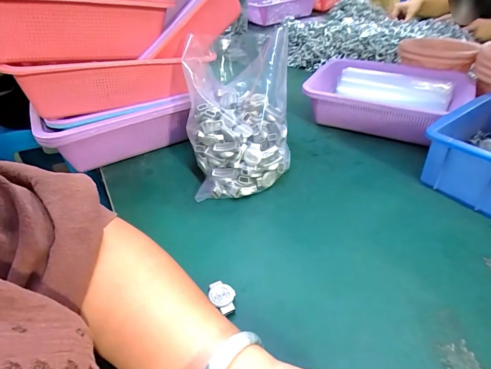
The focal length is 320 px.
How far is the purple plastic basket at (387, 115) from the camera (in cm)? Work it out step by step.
Opposite edges: (307, 79), (472, 100)
Real size ≈ 31.3 cm
Size in the image = √((472 − 307)² + (100 − 79)²) = 166 px
Depth = focal length × real size / size in the image = 320 × 31.3 / 166 = 60.3 cm
